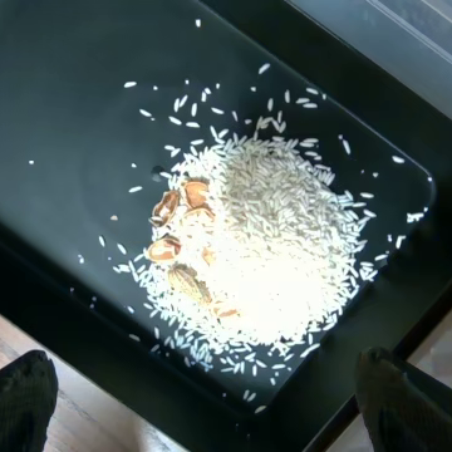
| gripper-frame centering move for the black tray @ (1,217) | 4.3 inches to the left; 0.9 inches down |
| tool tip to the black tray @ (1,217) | 6.9 inches |
